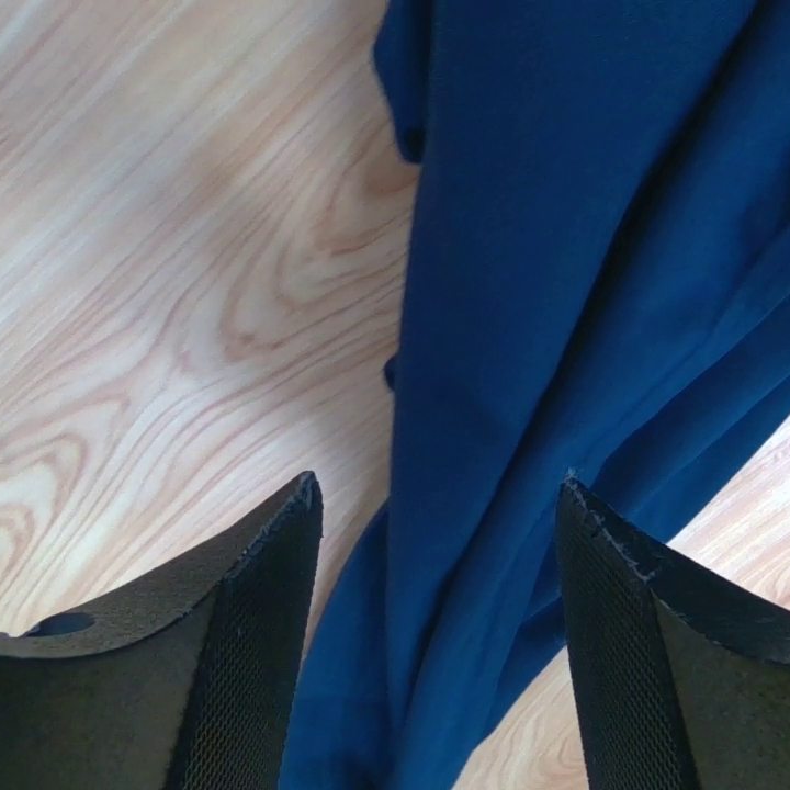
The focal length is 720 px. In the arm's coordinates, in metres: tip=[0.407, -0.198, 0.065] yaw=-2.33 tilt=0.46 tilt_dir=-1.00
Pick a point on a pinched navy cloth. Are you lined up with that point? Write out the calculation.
Pinched navy cloth: pixel (700, 160)
Going straight down, the gripper lands at: (425, 439)
Gap right in the image ≈ 0.051 m
Gap up in the image ≈ 0.065 m
Image right, in the arm's axes = (cos(yaw), sin(yaw)) = (cos(-2.33), sin(-2.33)) = (-0.688, -0.725)
Image up, in the arm's axes = (-sin(yaw), cos(yaw)) = (0.725, -0.688)
Move = gap right * image right + gap up * image up = 0.051 * (-0.688, -0.725) + 0.065 * (0.725, -0.688) = (0.012, -0.082) m
Goal = tip + move = (0.407, -0.198) + (0.012, -0.082) = (0.419, -0.280) m
Length of the move = sqrt(0.012^2 + (-0.082)^2) = 0.083 m
Lined up (within 0.02 m)? 0.083 >= 0.02, so no
